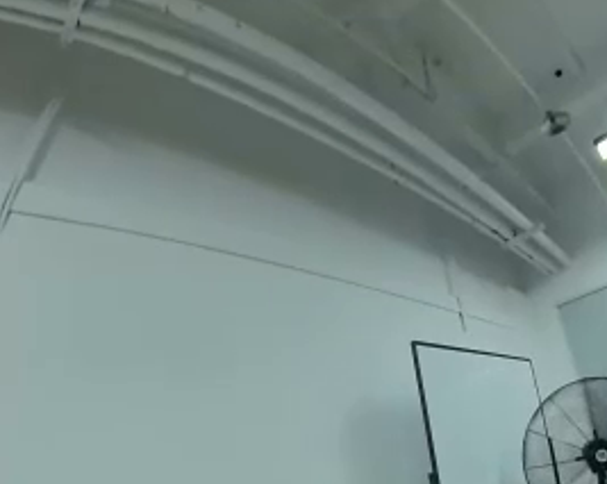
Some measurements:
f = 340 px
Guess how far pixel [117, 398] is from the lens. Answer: 95.7 centimetres.
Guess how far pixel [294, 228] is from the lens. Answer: 165.2 centimetres.
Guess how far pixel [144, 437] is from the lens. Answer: 92.8 centimetres.
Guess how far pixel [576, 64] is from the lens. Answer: 186.2 centimetres.
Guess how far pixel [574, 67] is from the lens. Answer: 187.7 centimetres.
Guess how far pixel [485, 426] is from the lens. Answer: 120.4 centimetres.
